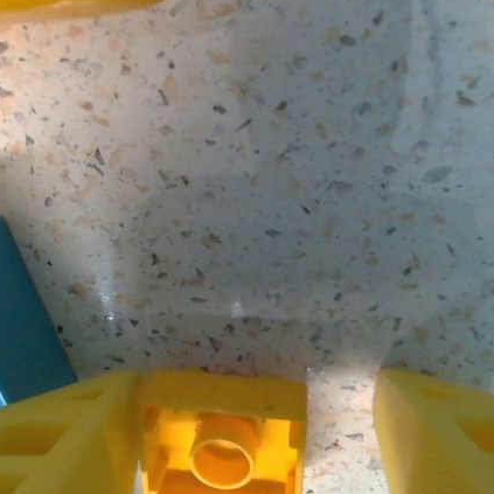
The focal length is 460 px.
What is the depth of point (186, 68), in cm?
7.7
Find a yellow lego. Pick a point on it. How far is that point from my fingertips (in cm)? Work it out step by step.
Where the fingertips would meet: pixel (258, 391), depth ≈ 9.3 cm
Yellow lego: pixel (224, 436), depth ≈ 8.4 cm
Forward = object depth − fingertip depth = 8.4 − 9.3 = -0.9 cm
Right of the fingertips ≈ -0.6 cm
Down from the fingertips ≈ 0.5 cm
Straight-line distance = √(forward² + right² + down²) = √((-0.9)² + (-0.6)² + 0.5²) = 1.2 cm
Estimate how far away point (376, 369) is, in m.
0.092
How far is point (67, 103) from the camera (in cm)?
8.2
